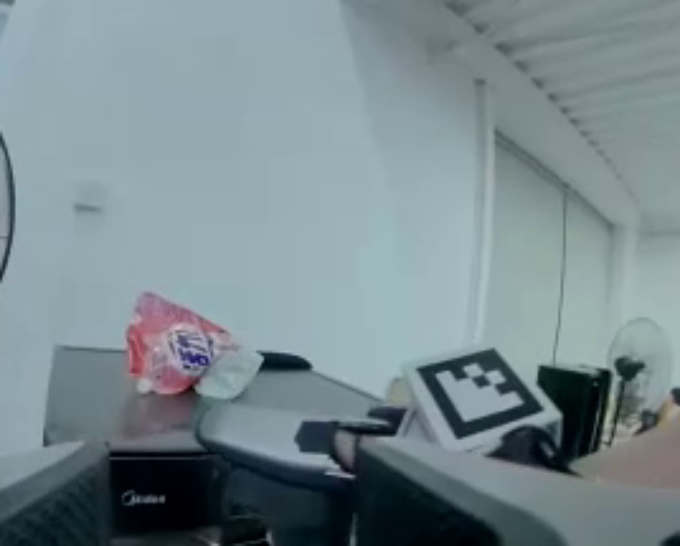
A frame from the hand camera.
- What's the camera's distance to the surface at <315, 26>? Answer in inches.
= 57.6
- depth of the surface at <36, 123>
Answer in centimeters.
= 81.5
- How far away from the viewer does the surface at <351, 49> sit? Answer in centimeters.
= 159.2
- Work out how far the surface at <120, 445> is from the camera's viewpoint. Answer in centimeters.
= 35.4
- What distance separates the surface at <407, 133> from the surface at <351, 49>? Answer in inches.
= 18.8
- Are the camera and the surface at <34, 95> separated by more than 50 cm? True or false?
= true
